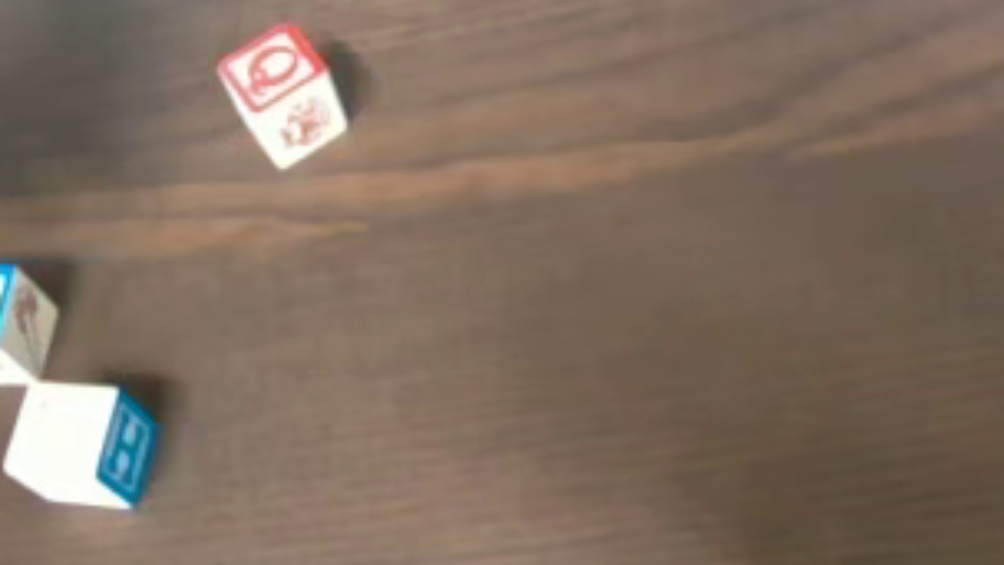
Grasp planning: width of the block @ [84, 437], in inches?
1.6 in.
